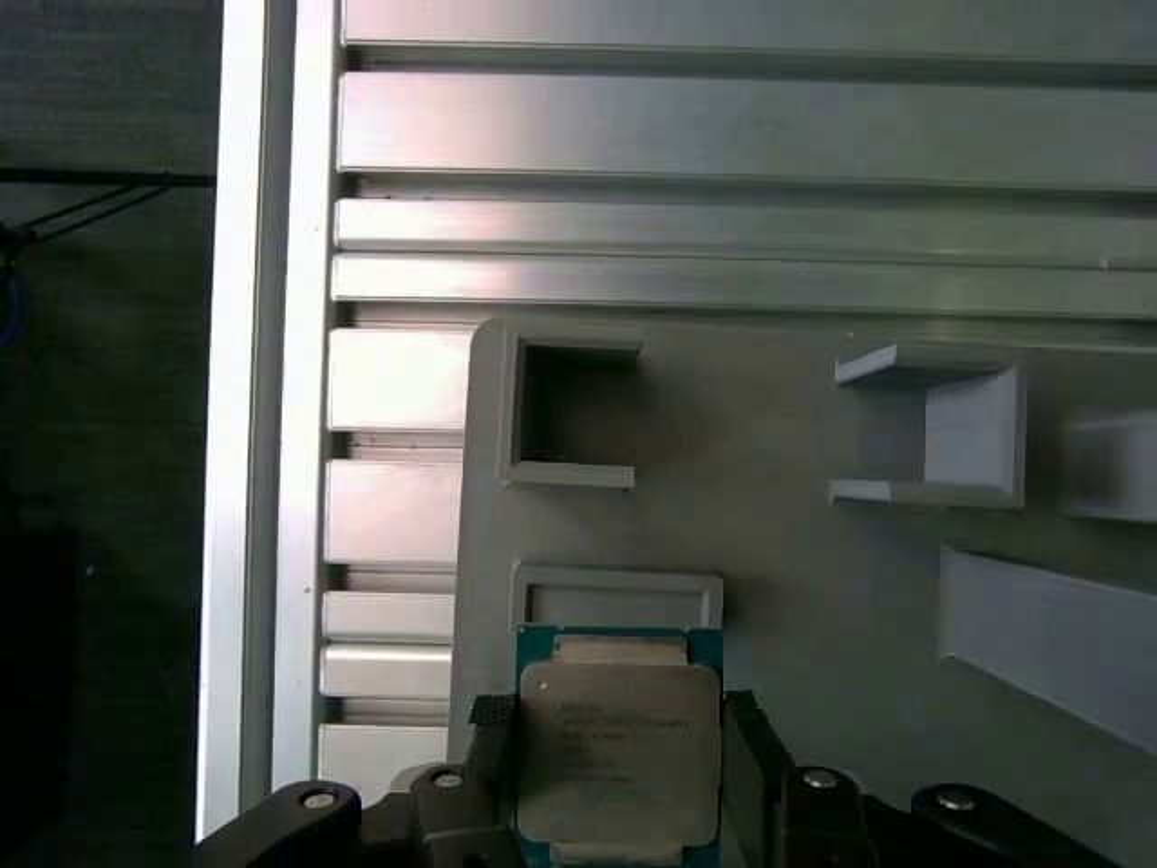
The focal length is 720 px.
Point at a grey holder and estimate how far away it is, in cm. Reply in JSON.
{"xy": [942, 433], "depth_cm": 20.1}
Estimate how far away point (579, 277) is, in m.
0.219
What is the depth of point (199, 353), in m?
1.074
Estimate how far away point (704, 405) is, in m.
0.211
